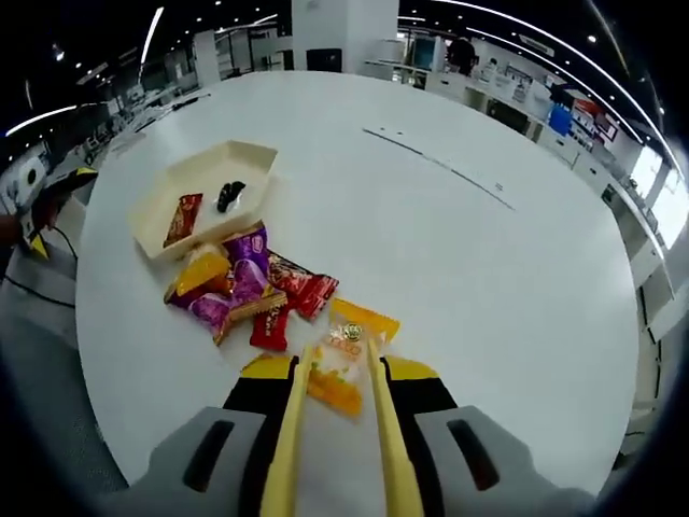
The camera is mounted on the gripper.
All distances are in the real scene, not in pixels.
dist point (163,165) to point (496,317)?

59.8cm.

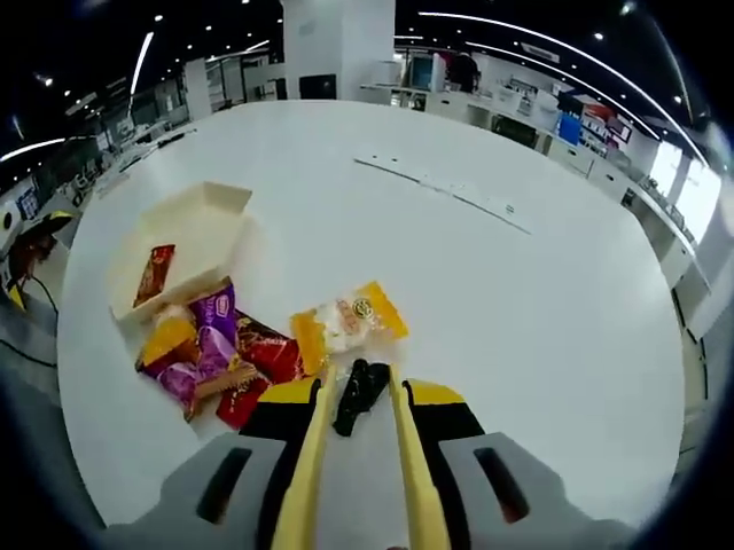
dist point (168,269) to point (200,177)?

27.9cm.

